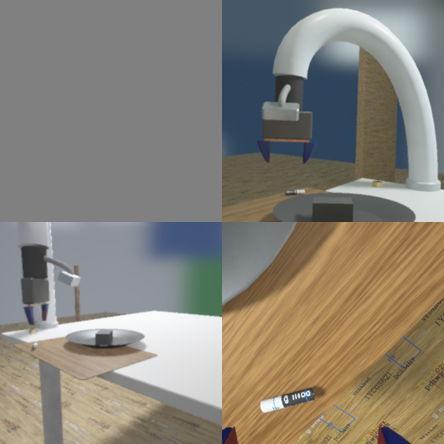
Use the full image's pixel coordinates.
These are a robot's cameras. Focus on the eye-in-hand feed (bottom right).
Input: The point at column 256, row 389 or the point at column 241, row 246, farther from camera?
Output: The point at column 256, row 389
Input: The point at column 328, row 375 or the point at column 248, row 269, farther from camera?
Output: The point at column 328, row 375
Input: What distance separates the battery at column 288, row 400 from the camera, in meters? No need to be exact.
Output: Around 0.19 m
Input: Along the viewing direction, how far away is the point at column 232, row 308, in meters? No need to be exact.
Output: Around 0.18 m
